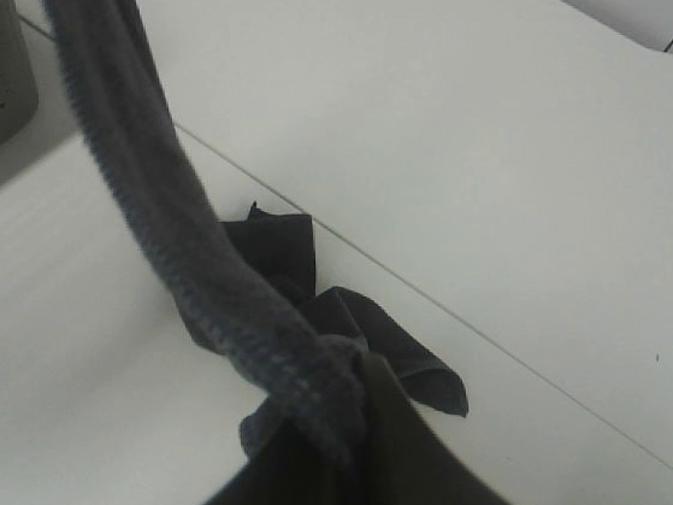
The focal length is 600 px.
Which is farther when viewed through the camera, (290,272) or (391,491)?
(290,272)

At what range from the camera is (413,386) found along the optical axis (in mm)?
542

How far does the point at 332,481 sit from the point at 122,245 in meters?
0.520

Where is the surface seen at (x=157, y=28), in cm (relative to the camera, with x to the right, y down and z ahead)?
(-20.6, -25.8, 69.8)

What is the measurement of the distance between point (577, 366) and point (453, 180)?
0.767 feet

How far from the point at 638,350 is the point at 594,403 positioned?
0.279 feet

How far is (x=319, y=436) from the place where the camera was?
0.086 meters

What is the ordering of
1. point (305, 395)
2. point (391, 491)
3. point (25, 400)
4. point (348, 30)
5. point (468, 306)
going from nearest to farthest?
1. point (391, 491)
2. point (305, 395)
3. point (25, 400)
4. point (468, 306)
5. point (348, 30)

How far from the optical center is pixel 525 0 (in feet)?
2.827

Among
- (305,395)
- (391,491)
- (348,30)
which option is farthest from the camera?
(348,30)

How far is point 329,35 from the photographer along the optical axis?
74.9 cm

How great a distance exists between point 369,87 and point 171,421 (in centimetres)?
43.8

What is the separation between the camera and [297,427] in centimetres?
8.9

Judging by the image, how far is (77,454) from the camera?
463 mm

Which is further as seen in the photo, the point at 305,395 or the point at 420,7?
the point at 420,7

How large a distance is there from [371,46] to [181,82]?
24.3 cm

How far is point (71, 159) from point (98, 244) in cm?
10.1

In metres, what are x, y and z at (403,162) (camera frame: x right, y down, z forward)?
(0.075, -0.101, 0.671)

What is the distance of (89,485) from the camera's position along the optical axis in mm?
455

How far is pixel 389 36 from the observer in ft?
2.524

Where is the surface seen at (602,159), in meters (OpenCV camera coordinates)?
(0.324, -0.113, 0.732)

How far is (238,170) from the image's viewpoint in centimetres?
62.3
